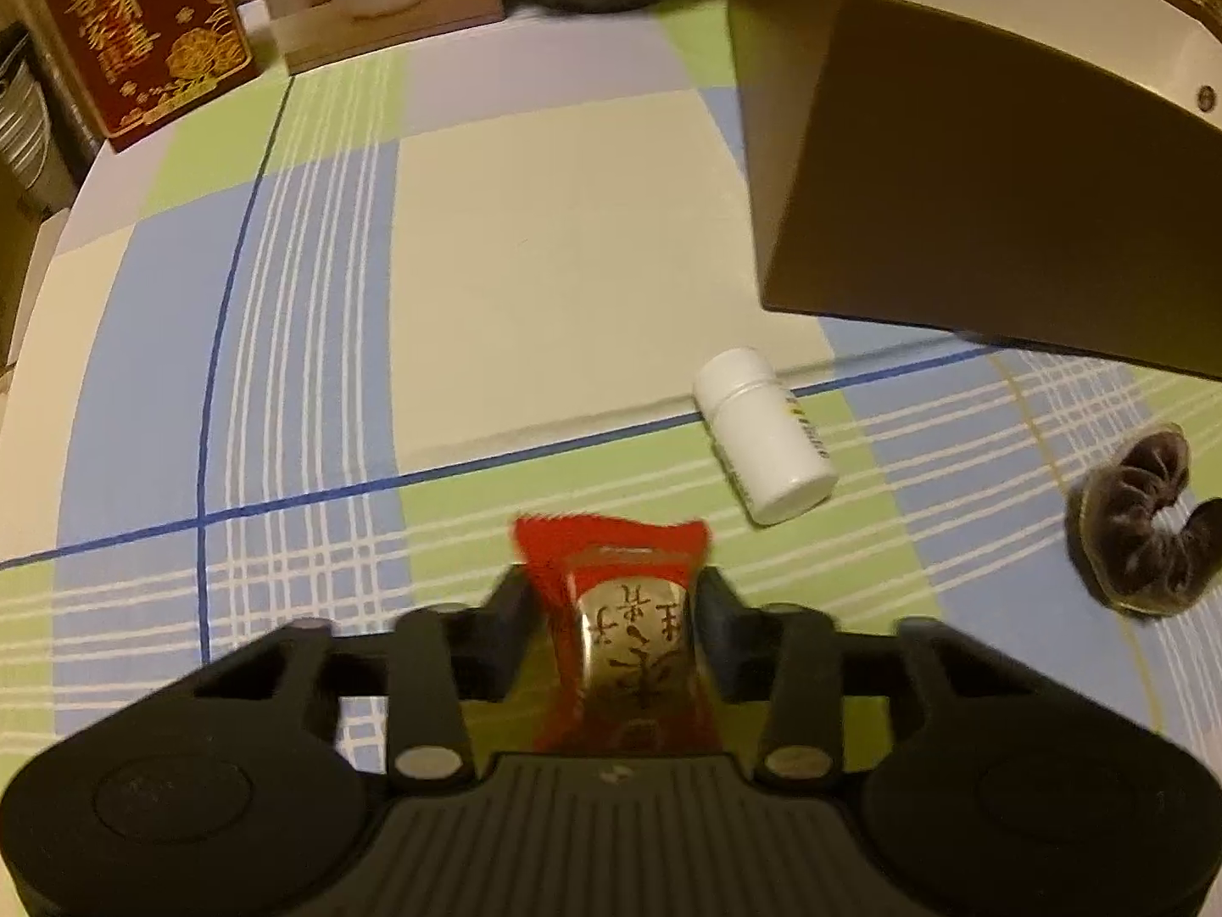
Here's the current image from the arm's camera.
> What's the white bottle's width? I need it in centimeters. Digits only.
2.7
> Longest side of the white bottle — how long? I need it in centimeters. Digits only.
5.1
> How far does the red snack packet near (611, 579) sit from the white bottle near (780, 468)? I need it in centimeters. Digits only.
5.7
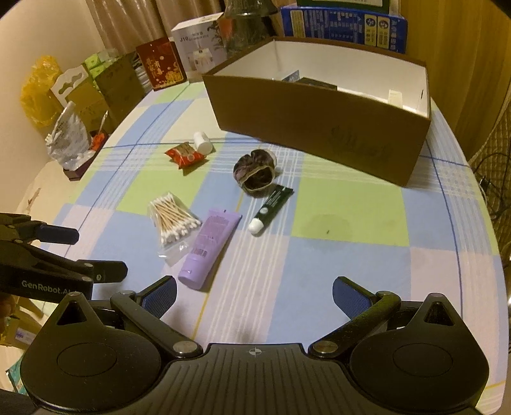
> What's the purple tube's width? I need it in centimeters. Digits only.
3.1
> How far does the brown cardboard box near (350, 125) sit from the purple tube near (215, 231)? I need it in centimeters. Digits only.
21.2
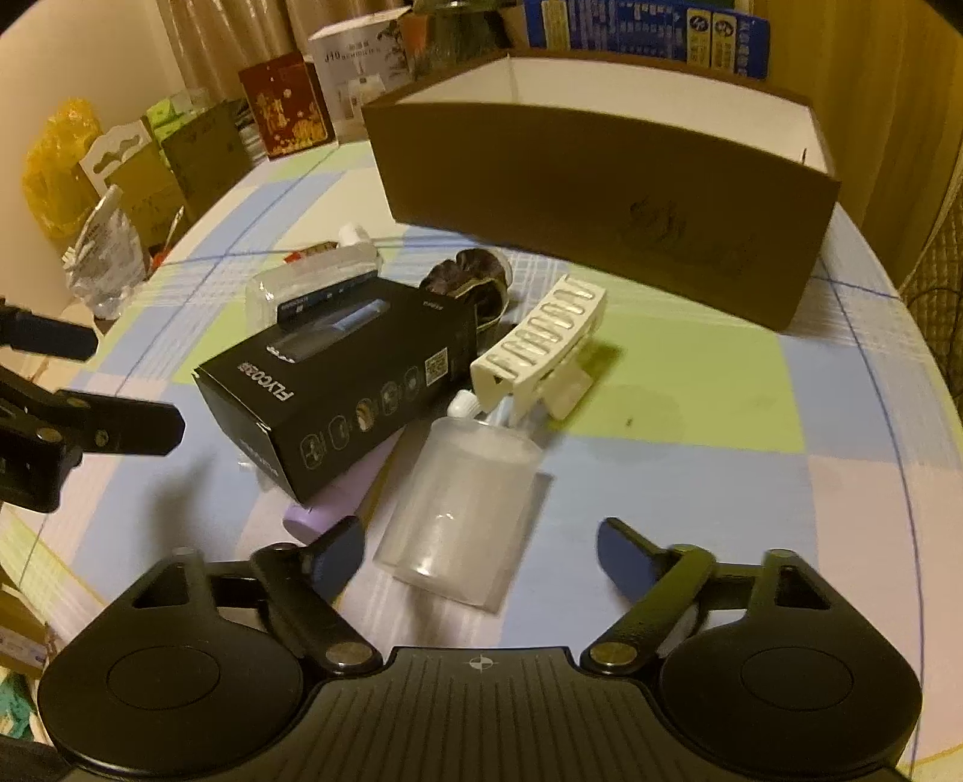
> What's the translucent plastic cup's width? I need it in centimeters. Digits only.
6.2
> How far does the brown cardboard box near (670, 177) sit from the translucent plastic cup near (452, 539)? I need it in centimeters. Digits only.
22.8
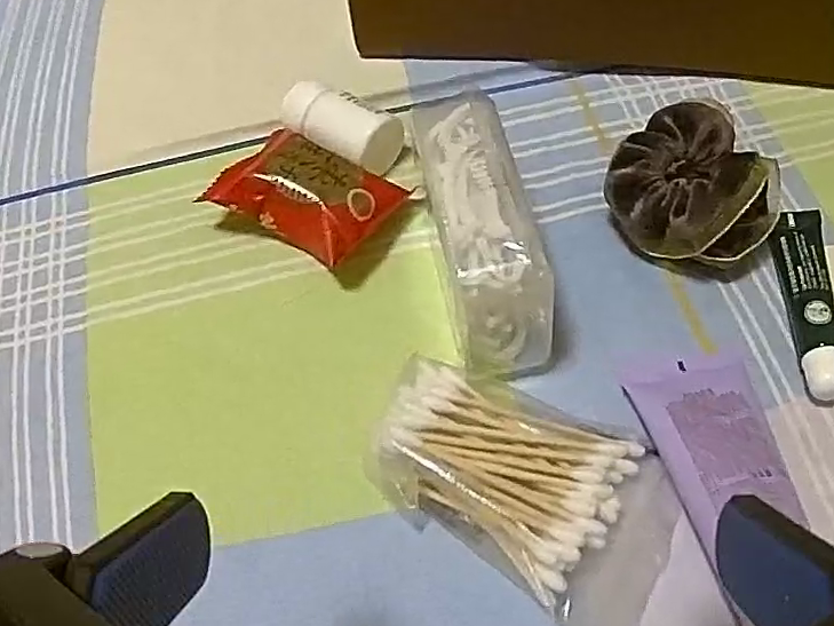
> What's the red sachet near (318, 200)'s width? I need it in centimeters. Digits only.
3.6
